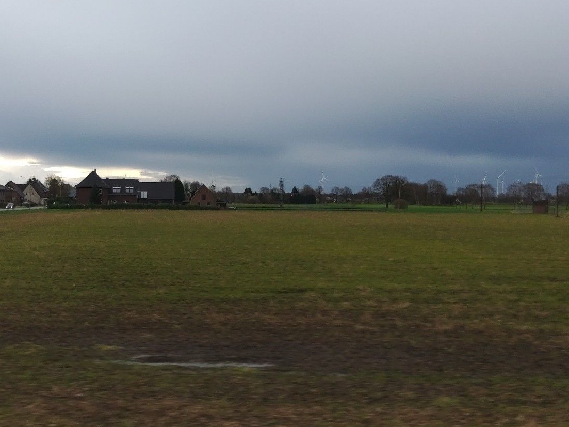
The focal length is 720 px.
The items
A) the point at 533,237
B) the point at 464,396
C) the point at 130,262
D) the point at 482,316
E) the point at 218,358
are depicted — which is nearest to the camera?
the point at 464,396

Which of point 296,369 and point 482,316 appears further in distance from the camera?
point 482,316

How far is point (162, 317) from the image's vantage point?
16.0 metres

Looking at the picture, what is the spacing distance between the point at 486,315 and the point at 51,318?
388 inches

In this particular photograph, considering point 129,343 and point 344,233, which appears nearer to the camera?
point 129,343

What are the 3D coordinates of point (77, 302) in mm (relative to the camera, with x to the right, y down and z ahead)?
(-5305, 2282, 17890)

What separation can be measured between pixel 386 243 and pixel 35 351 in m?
31.0

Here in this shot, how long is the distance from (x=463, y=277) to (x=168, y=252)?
14.5 metres

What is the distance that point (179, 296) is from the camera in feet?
63.5

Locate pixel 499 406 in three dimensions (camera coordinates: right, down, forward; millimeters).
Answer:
(2725, 2472, 9476)

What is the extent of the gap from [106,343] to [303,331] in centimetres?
408

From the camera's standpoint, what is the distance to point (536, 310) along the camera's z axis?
1780 cm

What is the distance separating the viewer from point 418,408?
923 cm

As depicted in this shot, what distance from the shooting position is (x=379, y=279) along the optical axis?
77.8 feet

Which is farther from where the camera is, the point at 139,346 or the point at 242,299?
the point at 242,299

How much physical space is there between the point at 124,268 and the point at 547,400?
18.5 metres

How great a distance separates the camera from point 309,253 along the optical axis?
33881 millimetres

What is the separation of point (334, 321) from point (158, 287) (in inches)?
272

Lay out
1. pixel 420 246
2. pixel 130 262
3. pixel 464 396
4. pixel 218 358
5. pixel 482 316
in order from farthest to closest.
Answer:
1. pixel 420 246
2. pixel 130 262
3. pixel 482 316
4. pixel 218 358
5. pixel 464 396

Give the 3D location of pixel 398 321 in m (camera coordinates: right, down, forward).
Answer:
(2.46, 2.38, 15.98)

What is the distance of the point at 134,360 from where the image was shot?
11807 mm

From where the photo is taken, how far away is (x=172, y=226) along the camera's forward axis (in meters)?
61.4

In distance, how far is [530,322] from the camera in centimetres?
1616
